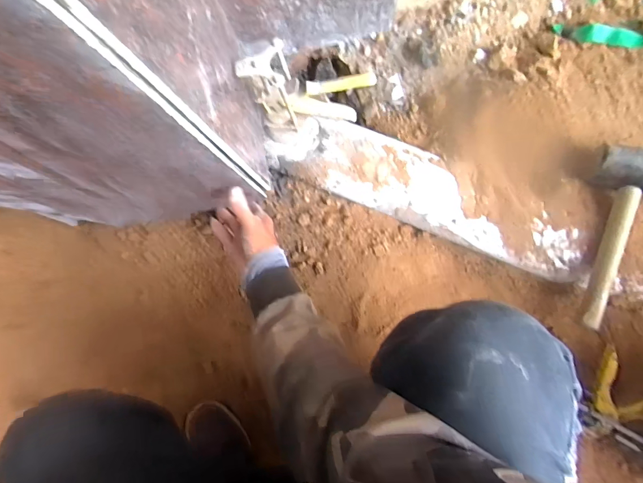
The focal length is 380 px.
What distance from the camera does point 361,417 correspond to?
351mm

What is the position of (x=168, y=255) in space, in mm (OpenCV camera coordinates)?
(-297, 27, 716)

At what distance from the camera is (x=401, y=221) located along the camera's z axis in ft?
2.195

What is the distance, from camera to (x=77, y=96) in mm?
225

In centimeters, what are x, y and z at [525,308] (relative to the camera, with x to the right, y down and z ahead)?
(34.9, 11.5, 68.0)

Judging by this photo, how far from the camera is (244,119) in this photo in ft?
1.650

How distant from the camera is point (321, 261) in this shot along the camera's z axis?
70.6cm

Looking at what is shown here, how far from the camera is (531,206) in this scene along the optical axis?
63.9cm

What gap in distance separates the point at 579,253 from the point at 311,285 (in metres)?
0.440

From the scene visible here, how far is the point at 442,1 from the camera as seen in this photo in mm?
689

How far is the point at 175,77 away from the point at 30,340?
74.1cm

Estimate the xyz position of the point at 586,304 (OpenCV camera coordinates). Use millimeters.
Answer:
(419, 100, 636)

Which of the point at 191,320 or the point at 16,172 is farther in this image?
the point at 191,320

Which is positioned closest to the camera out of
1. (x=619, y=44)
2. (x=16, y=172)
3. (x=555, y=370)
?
(x=555, y=370)

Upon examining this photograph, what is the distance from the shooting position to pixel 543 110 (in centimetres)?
65.3

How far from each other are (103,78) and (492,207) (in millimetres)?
588

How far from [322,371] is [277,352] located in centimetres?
6.2

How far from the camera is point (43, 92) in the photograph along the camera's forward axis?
0.705 ft

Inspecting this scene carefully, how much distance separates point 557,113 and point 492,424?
1.898 feet

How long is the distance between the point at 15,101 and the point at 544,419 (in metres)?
0.408

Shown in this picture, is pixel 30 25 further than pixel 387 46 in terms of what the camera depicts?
No

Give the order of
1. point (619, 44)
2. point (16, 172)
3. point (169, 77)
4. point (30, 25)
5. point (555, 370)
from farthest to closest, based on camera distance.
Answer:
1. point (619, 44)
2. point (16, 172)
3. point (555, 370)
4. point (169, 77)
5. point (30, 25)

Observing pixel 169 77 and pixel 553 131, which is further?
pixel 553 131
